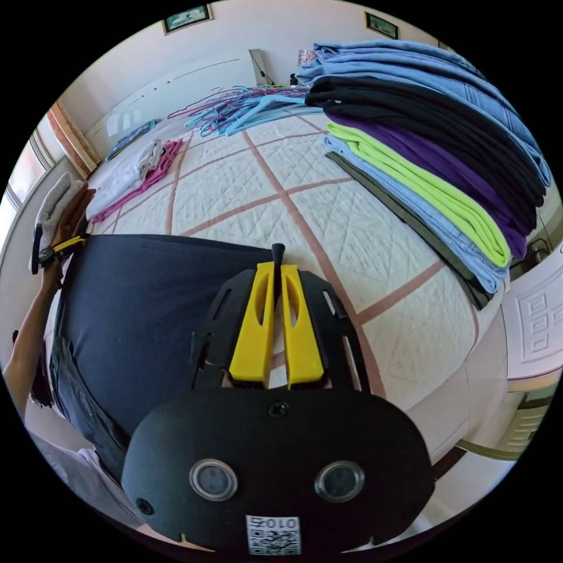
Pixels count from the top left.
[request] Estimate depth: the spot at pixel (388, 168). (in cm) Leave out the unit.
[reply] 15.8
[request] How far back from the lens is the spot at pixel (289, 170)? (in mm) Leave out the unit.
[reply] 228
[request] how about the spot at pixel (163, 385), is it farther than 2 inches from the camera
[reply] Yes
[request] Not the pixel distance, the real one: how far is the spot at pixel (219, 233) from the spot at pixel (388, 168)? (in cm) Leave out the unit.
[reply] 24.4
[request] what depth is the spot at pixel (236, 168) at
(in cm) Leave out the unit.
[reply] 24.3
